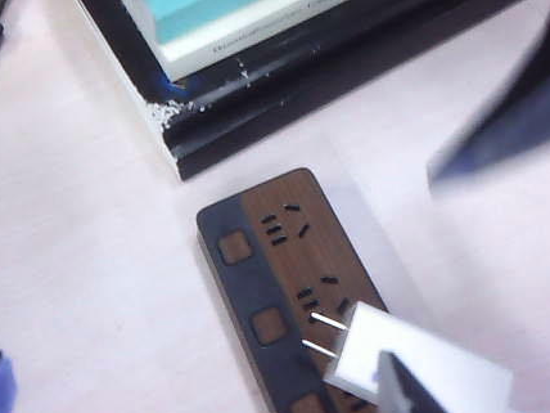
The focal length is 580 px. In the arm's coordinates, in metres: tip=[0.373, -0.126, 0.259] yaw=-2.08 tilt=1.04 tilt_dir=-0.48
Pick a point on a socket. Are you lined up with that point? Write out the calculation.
Socket: pixel (276, 227)
Where the gripper would land if lowered vertically: below the picture
Offset right in the picture ≈ 0.014 m
Offset up in the picture ≈ 0.094 m
Picture right, in the arm's axes = (cos(yaw), sin(yaw)) = (cos(-2.08), sin(-2.08)) = (-0.487, -0.873)
Picture up, in the arm's axes = (-sin(yaw), cos(yaw)) = (0.873, -0.487)
Move = offset right × picture right + offset up × picture up = 0.014 × (-0.487, -0.873) + 0.094 × (0.873, -0.487) = (0.075, -0.058) m
Goal = tip + move = (0.373, -0.126) + (0.075, -0.058) = (0.448, -0.184) m
Length of the move = √(0.075² + (-0.058)²) = 0.095 m
Lined up (within 0.02 m)? 0.095 ≥ 0.02, so no
